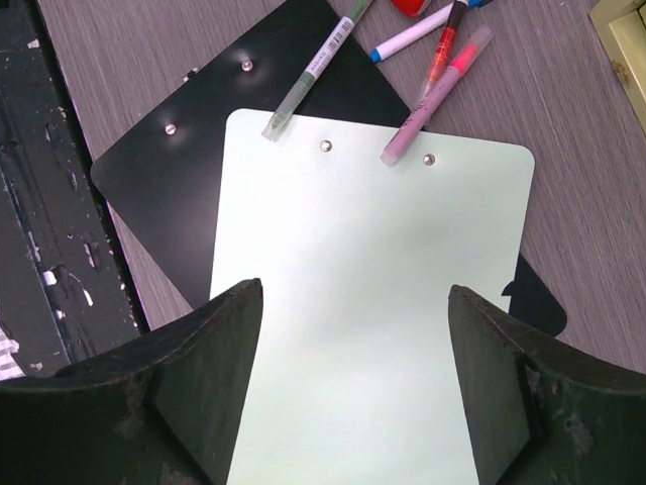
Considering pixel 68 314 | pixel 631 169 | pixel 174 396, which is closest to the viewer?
pixel 174 396

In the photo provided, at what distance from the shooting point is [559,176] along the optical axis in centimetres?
29.9

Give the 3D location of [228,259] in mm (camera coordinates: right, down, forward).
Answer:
(-69, 12, 329)

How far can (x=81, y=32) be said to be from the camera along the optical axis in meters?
0.35

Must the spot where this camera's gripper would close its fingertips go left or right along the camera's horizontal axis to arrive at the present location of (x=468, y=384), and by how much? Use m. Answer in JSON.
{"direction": "right", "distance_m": 0.031}

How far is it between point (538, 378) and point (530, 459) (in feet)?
0.05

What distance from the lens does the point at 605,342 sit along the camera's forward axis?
298 millimetres

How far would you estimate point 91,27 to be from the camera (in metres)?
0.34

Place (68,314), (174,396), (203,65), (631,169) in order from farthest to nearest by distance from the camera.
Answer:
(68,314), (203,65), (631,169), (174,396)

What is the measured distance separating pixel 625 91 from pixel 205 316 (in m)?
0.33

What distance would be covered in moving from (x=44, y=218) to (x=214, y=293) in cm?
14.7

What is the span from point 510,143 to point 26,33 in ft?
1.22

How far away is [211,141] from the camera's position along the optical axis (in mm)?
326

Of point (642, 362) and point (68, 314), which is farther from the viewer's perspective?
point (68, 314)

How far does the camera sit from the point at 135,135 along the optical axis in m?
0.33

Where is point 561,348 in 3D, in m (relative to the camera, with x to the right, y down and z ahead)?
(0.051, 0.022, 0.088)

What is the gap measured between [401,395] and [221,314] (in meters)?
0.24

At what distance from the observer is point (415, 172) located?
30.4 centimetres

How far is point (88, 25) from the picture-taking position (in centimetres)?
34.5

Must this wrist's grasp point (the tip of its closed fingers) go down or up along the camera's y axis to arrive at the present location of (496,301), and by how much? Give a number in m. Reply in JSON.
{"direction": "down", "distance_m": 0.026}

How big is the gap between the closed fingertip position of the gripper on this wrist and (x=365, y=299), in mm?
172

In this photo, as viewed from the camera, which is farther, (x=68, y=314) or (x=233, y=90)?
(x=68, y=314)

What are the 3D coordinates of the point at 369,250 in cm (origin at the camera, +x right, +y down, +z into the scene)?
(3.5, 0.6, 31.4)

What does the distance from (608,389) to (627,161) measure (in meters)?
0.30

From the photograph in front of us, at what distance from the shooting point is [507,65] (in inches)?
11.86

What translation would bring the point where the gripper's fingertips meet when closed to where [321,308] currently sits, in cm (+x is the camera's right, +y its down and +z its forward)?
(-1.1, 3.1, 17.4)
